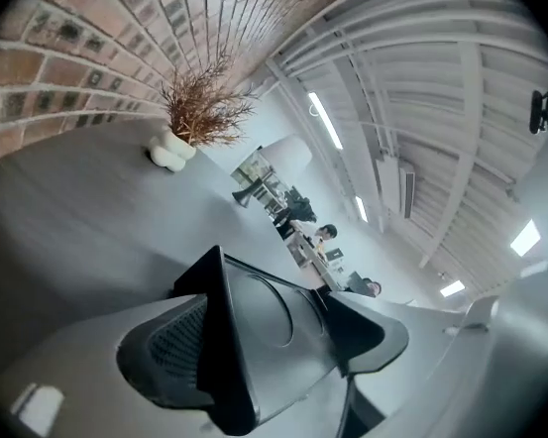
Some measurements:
depth reading for the tray near (272, 319) (m)	0.13
pixel (393, 281) camera range (m)	3.37
camera-nearest of pixel (364, 136) and pixel (305, 242)	pixel (305, 242)
distant one of pixel (186, 200), pixel (373, 120)	pixel (373, 120)
pixel (388, 160) distance from viewpoint (m)	2.09
pixel (252, 227) z distance from camera (m)	0.55
